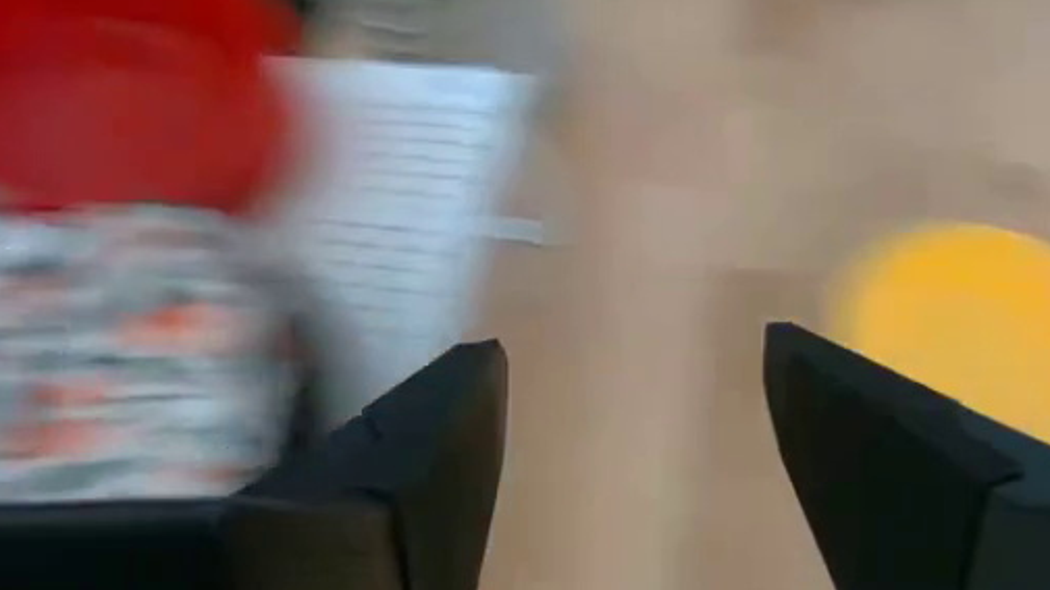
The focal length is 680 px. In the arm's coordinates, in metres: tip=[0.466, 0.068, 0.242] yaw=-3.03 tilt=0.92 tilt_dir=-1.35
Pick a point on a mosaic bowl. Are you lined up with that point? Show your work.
Mosaic bowl: at (86, 329)
Where the gripper would land if lowered straight down: (664, 547)
Offset right in the picture: about -0.162 m
Offset up in the picture: about 0.038 m
Picture right, in the arm's axes = (cos(yaw), sin(yaw)) = (cos(-3.03), sin(-3.03)) = (-0.994, -0.111)
Picture up, in the arm's axes = (-sin(yaw), cos(yaw)) = (0.111, -0.994)
Move = offset right * picture right + offset up * picture up = -0.162 * (-0.994, -0.111) + 0.038 * (0.111, -0.994) = (0.165, -0.020) m
Goal = tip + move = (0.466, 0.068) + (0.165, -0.020) = (0.631, 0.048) m
Distance to move = sqrt(0.165^2 + (-0.020)^2) = 0.166 m
Lined up (within 0.02 m)? 0.166 >= 0.02, so no
